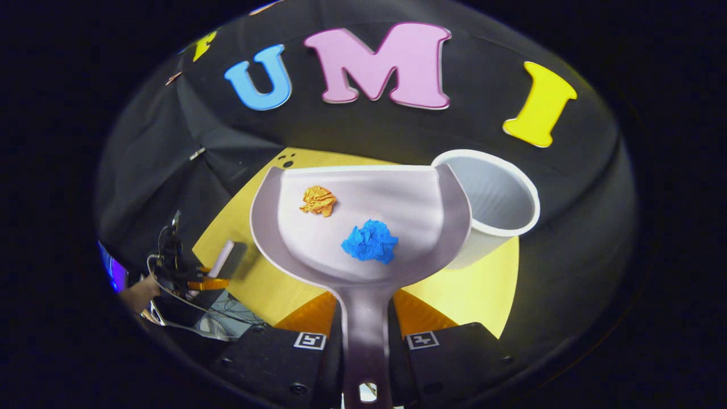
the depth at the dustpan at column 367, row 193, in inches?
The camera is 7.2 in from the dustpan at column 367, row 193.
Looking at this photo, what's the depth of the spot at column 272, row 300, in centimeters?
Its depth is about 23.0 cm.
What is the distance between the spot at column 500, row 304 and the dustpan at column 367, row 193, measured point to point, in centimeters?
It comes to 29.0 cm.
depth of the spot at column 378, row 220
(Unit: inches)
Estimated at 6.7 in.
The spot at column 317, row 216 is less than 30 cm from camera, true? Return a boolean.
true
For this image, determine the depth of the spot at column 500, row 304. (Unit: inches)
Somewhere near 7.5 in.
